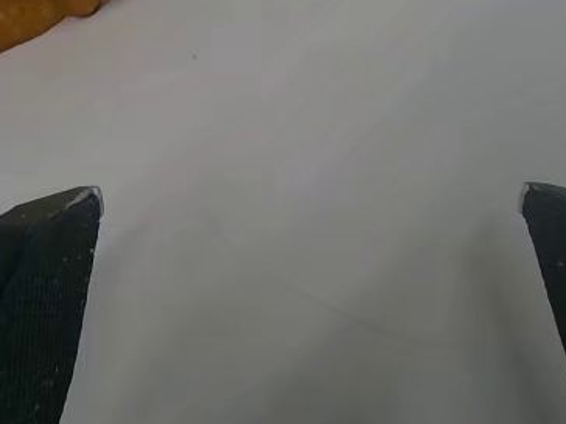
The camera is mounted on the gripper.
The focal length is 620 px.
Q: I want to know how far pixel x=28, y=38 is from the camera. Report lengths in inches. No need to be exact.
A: 6 inches
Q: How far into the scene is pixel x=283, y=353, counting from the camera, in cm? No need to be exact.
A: 12 centimetres
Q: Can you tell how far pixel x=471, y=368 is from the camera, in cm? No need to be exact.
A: 12 centimetres
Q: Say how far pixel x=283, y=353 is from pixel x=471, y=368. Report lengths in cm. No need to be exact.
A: 4 centimetres
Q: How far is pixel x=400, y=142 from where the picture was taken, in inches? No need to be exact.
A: 6 inches
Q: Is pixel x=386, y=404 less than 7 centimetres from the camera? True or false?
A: False
